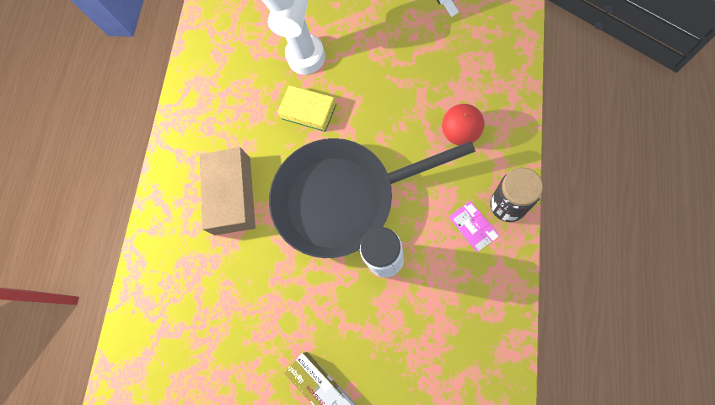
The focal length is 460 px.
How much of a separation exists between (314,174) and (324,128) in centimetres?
9.8

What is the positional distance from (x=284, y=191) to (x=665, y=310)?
1336 millimetres

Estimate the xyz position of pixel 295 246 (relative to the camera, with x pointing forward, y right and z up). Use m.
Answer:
(0.863, -0.117, -0.083)

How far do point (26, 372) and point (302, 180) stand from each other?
150.2 centimetres

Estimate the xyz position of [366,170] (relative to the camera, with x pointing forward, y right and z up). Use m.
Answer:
(0.927, 0.018, 0.064)

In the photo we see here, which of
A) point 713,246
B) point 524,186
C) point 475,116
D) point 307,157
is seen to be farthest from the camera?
point 713,246

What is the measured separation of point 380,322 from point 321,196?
273 millimetres

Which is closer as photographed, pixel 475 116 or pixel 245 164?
pixel 475 116

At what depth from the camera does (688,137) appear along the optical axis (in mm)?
1630

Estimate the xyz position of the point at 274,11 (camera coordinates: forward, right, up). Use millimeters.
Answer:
(835, -151, 348)

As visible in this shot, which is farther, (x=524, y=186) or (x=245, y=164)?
(x=245, y=164)

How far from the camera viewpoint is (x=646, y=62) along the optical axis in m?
1.722

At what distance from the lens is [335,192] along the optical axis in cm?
92.3

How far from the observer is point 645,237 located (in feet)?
5.111

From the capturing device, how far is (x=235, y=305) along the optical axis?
89.1 centimetres

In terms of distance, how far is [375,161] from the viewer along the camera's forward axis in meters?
0.894

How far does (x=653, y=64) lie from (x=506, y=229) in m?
1.315

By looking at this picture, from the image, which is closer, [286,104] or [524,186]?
[524,186]

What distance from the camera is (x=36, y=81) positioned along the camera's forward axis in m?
2.040

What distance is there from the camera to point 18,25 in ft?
7.017

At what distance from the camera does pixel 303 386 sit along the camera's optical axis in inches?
31.48

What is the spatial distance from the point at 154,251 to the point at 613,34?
5.787 feet

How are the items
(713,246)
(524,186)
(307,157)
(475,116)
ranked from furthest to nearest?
(713,246) → (307,157) → (475,116) → (524,186)
